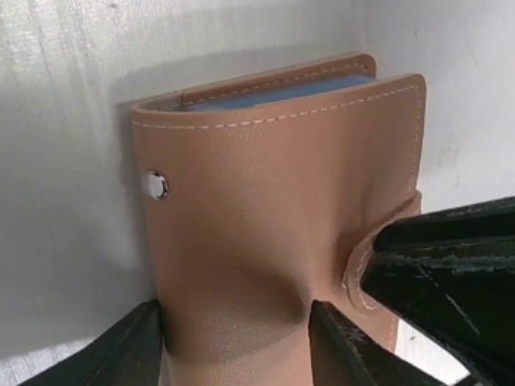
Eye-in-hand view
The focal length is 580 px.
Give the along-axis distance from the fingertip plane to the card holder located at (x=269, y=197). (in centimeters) 1
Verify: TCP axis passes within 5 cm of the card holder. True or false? True.
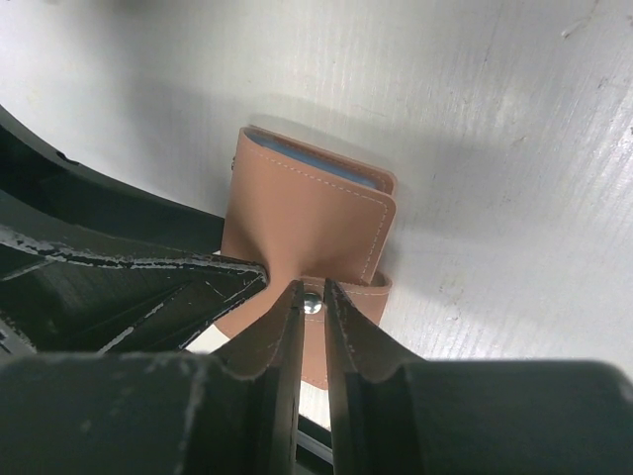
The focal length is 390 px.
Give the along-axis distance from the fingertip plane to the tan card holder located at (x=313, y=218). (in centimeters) 2
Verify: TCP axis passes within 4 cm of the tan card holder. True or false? True.
